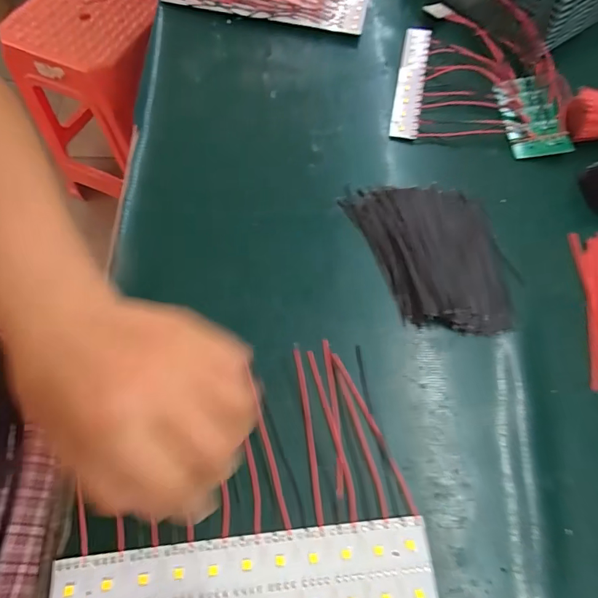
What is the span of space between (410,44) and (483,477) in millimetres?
416

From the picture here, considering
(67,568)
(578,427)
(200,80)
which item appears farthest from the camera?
(200,80)

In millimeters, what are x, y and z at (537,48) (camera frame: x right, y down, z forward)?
(241, -253, 407)

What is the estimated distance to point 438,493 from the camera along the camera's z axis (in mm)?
254

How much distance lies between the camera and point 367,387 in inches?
11.12

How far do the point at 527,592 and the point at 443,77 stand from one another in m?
0.422

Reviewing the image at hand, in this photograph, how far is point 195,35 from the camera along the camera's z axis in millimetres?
420

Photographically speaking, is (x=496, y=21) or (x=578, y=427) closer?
(x=578, y=427)

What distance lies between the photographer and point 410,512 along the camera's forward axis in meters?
0.246

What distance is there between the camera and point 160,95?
38.1cm

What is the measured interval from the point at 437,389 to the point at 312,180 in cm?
20.2

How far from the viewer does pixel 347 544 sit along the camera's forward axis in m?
0.238

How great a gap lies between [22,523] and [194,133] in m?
0.335

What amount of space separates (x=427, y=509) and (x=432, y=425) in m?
0.051

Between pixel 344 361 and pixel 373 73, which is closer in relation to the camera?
pixel 344 361

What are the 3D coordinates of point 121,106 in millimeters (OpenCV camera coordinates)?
(-398, -431, 903)

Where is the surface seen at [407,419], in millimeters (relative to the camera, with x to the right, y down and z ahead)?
(73, 81, 272)

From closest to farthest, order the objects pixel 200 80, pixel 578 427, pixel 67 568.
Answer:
pixel 67 568 → pixel 578 427 → pixel 200 80

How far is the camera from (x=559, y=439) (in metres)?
0.268

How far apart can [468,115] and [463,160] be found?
0.177 ft

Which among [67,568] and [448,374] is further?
[448,374]

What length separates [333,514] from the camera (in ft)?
0.811

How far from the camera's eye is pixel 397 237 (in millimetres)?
317
